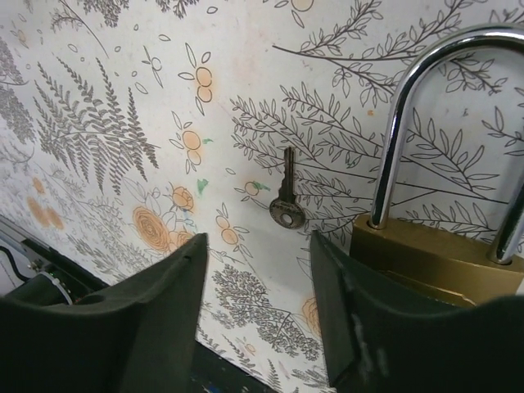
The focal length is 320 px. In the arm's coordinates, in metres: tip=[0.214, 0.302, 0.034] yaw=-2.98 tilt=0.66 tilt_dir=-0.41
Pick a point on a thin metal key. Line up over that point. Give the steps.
Thin metal key: at (288, 214)
Going straight down, the gripper lands at: (282, 220)
Offset right in the picture ≈ 0.004 m
Offset up in the picture ≈ 0.004 m
Picture right, in the arm's axes = (cos(yaw), sin(yaw)) = (cos(-2.98), sin(-2.98)) = (-0.987, -0.161)
Picture up, in the arm's axes = (-sin(yaw), cos(yaw)) = (0.161, -0.987)
Move = offset right × picture right + offset up × picture up = 0.004 × (-0.987, -0.161) + 0.004 × (0.161, -0.987) = (-0.003, -0.005) m
Target = tip + move = (0.214, 0.302) + (-0.003, -0.005) = (0.211, 0.297) m
Distance to move = √((-0.003)² + (-0.005)²) = 0.006 m
Already lined up (within 0.02 m)? 0.006 < 0.02, so yes
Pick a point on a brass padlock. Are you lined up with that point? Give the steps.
Brass padlock: at (455, 269)
Going straight down, the gripper lands at: (282, 220)
Offset right in the picture ≈ 0.078 m
Offset up in the picture ≈ 0.017 m (measured in the arm's xy plane; from this camera angle, the point appears below the landing spot)
Picture right, in the arm's axes = (cos(yaw), sin(yaw)) = (cos(-2.98), sin(-2.98)) = (-0.987, -0.161)
Picture up, in the arm's axes = (-sin(yaw), cos(yaw)) = (0.161, -0.987)
Move = offset right × picture right + offset up × picture up = 0.078 × (-0.987, -0.161) + 0.017 × (0.161, -0.987) = (-0.074, -0.029) m
Target = tip + move = (0.214, 0.302) + (-0.074, -0.029) = (0.140, 0.273) m
Distance to move = √((-0.074)² + (-0.029)²) = 0.079 m
Lined up (within 0.02 m)? 0.079 ≥ 0.02, so no
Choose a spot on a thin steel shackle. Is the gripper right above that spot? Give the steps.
Thin steel shackle: at (506, 36)
Going straight down, the gripper lands at: (282, 220)
Offset right in the picture ≈ 0.069 m
Offset up in the picture ≈ 0.087 m
Picture right, in the arm's axes = (cos(yaw), sin(yaw)) = (cos(-2.98), sin(-2.98)) = (-0.987, -0.161)
Picture up, in the arm's axes = (-sin(yaw), cos(yaw)) = (0.161, -0.987)
Move = offset right × picture right + offset up × picture up = 0.069 × (-0.987, -0.161) + 0.087 × (0.161, -0.987) = (-0.054, -0.097) m
Target = tip + move = (0.214, 0.302) + (-0.054, -0.097) = (0.160, 0.205) m
Distance to move = √((-0.054)² + (-0.097)²) = 0.111 m
Lined up (within 0.02 m)? 0.111 ≥ 0.02, so no
